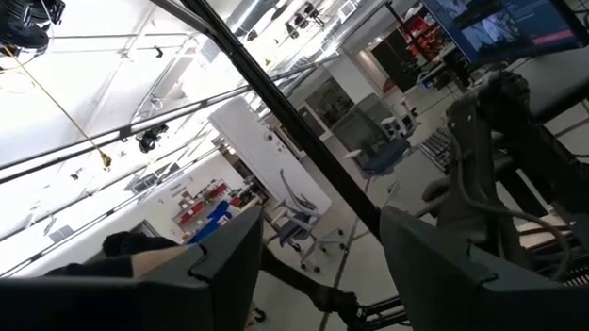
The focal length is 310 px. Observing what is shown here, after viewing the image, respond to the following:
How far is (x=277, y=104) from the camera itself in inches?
25.89

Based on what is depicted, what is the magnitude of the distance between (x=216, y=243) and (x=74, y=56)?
339.5 centimetres

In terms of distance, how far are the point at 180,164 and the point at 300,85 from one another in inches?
96.31

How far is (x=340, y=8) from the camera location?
4.879 metres

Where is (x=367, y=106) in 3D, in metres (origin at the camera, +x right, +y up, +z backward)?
(0.820, 0.671, -3.466)

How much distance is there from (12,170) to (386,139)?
3213 mm

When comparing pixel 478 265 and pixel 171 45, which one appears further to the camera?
pixel 171 45

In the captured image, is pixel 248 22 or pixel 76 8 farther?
pixel 248 22

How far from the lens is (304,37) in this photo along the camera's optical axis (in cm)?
493.0

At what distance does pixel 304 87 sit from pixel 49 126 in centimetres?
343.5

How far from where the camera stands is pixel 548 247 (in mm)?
638

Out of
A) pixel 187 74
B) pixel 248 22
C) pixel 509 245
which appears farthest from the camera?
pixel 187 74

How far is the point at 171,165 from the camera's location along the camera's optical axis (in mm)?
5236

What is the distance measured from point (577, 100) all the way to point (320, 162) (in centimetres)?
78.1

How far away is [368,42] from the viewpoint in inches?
193.59

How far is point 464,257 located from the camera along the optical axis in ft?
0.220

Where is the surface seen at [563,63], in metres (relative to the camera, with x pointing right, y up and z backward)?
(0.892, 0.338, -1.012)

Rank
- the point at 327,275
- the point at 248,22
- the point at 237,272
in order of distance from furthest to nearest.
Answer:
1. the point at 248,22
2. the point at 327,275
3. the point at 237,272

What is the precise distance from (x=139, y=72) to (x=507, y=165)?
3786 mm

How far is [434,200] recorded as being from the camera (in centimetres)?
101.5

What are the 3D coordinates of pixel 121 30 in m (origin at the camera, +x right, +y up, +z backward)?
(-1.624, 1.262, -2.839)

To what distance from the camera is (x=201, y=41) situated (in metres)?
3.853

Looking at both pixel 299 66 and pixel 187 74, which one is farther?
pixel 299 66
